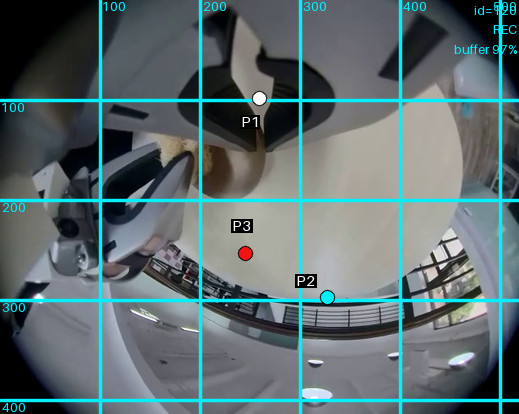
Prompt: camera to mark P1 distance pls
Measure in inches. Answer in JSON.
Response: {"estimate_in": 4.4}

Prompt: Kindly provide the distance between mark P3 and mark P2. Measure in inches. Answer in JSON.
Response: {"estimate_in": 20.8}

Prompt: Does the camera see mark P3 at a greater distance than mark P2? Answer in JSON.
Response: {"estimate": false}

